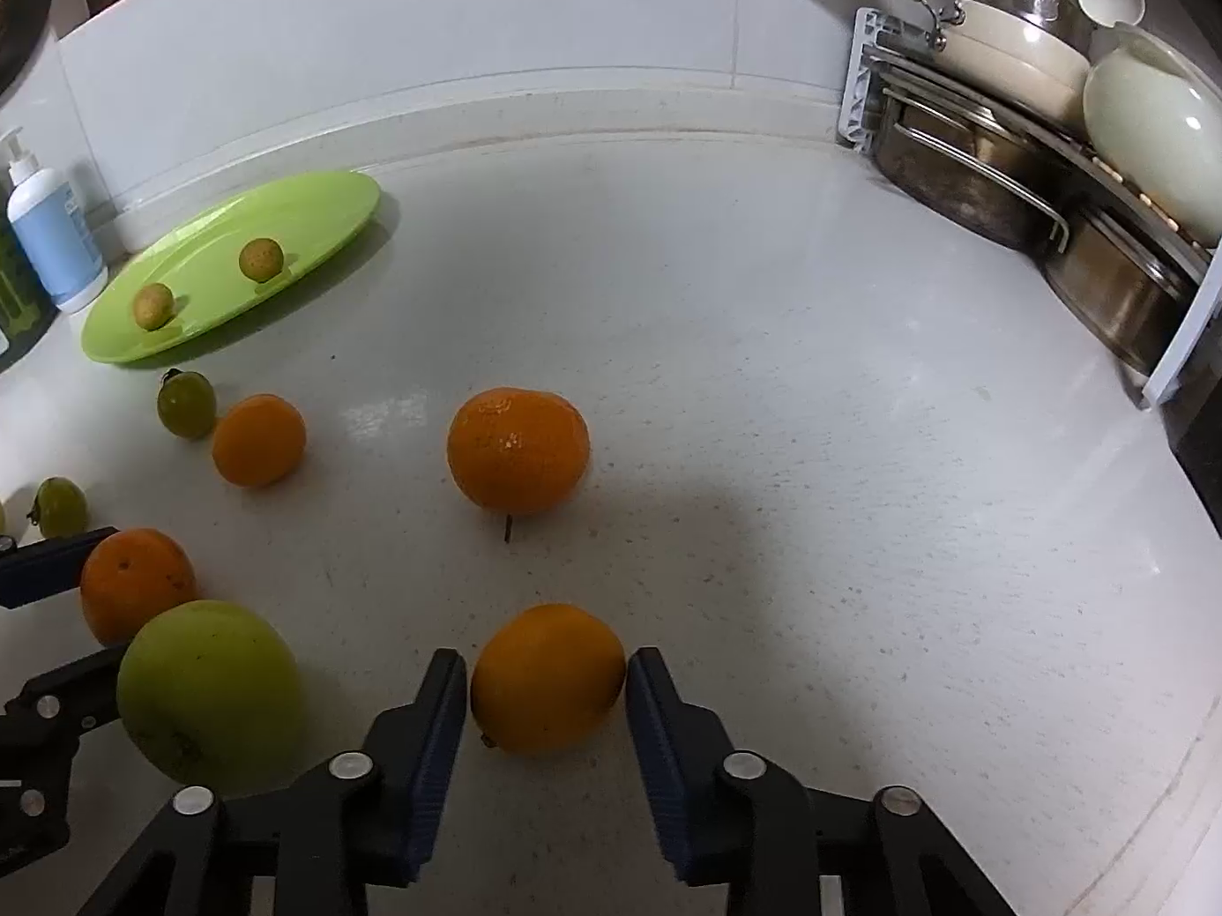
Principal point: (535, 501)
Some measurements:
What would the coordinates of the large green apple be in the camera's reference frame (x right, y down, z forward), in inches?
(-2.8, 1.4, 3.8)

